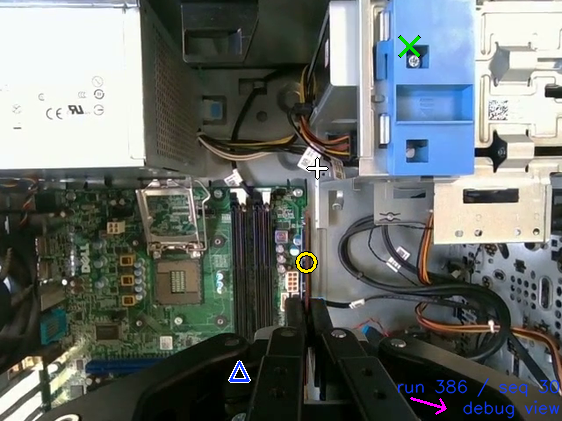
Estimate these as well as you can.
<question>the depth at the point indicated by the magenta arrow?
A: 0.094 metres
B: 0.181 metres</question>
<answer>A</answer>
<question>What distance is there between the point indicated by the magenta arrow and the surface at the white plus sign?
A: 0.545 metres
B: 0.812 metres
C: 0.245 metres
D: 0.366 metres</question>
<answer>C</answer>
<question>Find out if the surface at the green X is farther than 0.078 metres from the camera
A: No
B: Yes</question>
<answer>B</answer>
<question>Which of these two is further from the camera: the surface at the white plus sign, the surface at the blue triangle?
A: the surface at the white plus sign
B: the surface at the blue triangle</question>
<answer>A</answer>
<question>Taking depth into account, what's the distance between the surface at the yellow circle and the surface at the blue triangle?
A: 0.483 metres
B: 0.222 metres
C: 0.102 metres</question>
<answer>B</answer>
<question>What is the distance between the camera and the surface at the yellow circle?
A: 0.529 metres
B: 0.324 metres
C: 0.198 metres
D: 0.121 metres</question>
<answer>B</answer>
